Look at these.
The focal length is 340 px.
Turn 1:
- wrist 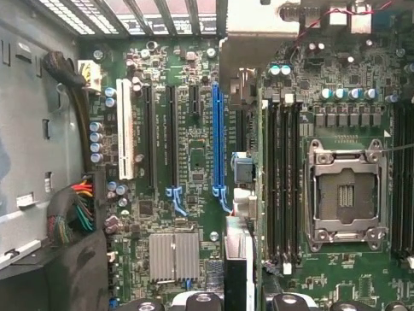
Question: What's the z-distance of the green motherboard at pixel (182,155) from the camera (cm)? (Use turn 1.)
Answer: 30.5 cm.

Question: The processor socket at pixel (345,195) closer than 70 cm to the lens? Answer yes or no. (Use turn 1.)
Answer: Yes.

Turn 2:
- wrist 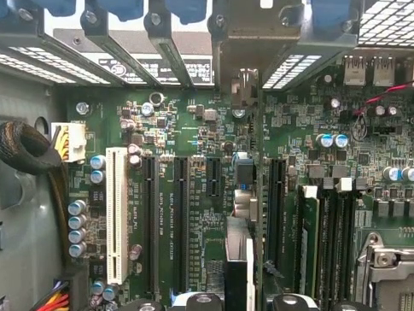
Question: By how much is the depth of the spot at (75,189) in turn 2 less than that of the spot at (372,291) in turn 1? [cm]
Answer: 7.9 cm.

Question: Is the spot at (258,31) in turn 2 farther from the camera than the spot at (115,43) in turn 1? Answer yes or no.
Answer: No.

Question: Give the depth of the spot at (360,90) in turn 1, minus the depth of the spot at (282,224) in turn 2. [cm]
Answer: 8.1 cm.

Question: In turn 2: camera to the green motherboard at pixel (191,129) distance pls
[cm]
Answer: 21.9 cm.

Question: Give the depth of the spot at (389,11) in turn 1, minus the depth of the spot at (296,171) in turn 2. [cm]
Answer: 6.7 cm.

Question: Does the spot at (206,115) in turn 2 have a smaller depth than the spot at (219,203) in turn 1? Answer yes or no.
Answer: Yes.

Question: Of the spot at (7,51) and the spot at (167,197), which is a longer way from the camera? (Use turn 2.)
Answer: The spot at (167,197).

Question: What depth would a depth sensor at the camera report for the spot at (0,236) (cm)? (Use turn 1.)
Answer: 19.3 cm.

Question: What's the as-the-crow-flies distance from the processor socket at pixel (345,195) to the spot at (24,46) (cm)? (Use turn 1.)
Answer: 27.7 cm.

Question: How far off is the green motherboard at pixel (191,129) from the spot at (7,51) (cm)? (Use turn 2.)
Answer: 11.2 cm.

